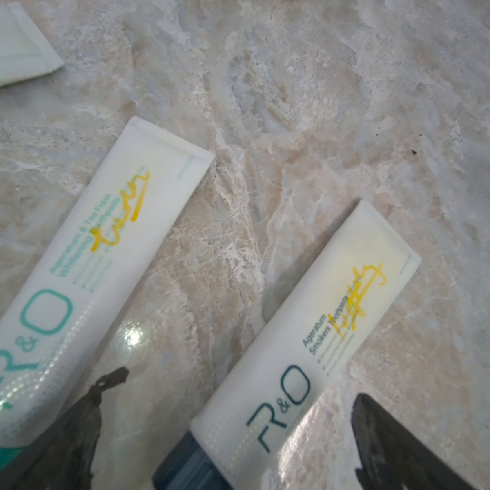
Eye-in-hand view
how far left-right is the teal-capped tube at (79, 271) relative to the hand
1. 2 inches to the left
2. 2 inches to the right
1. 2 inches to the left
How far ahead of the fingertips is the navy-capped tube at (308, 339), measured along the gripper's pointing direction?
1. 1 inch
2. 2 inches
1. 1 inch
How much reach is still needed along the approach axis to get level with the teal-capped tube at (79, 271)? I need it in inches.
1 inch
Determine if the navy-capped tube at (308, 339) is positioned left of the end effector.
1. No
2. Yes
1. No
